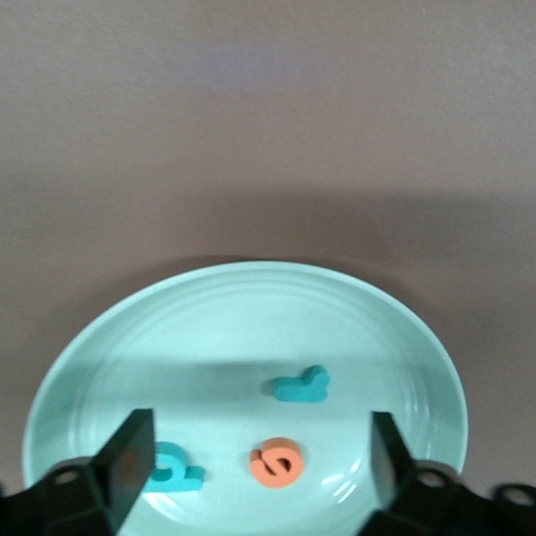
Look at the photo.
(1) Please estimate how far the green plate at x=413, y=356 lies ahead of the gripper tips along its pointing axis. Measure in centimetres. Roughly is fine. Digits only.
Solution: 4
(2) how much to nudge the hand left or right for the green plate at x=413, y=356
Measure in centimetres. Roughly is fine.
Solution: right 7
